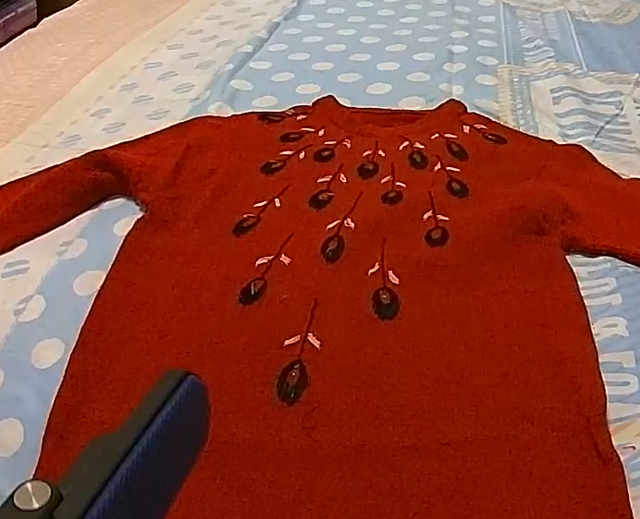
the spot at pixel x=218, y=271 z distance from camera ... 441mm
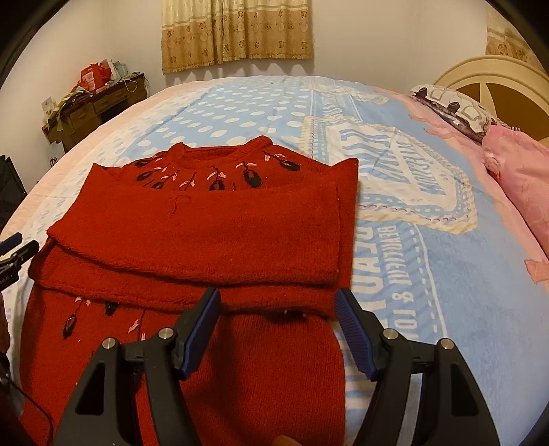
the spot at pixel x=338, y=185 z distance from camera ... 187mm
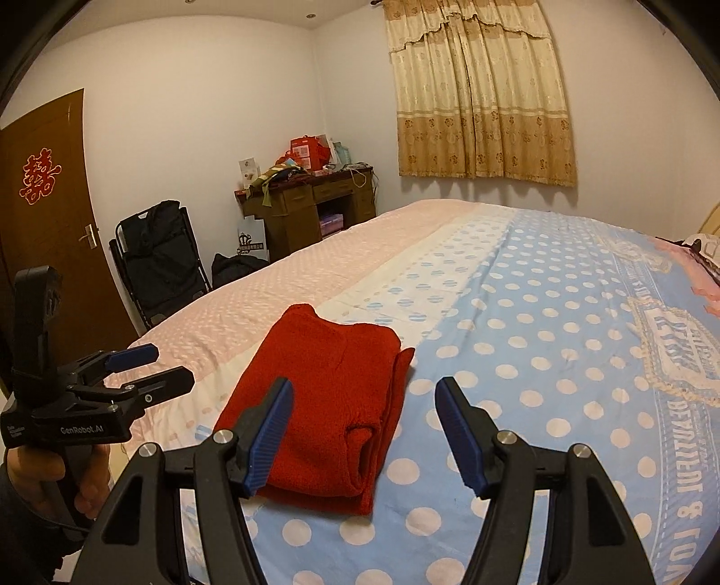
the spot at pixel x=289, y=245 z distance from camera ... 1874mm
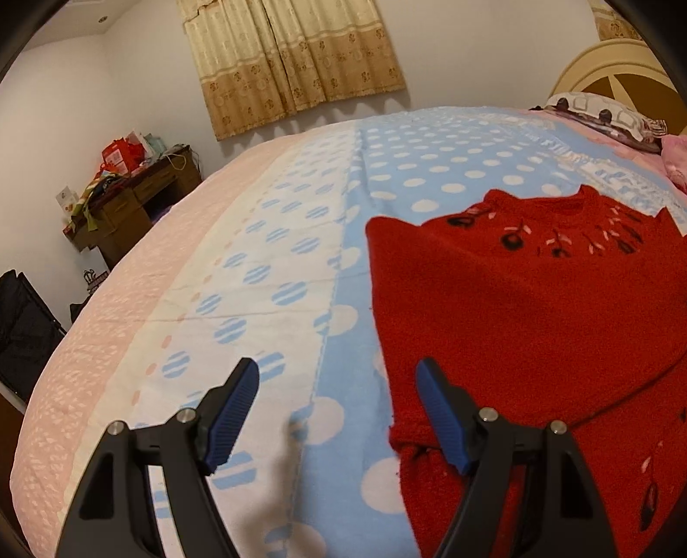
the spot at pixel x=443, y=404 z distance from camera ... 77mm
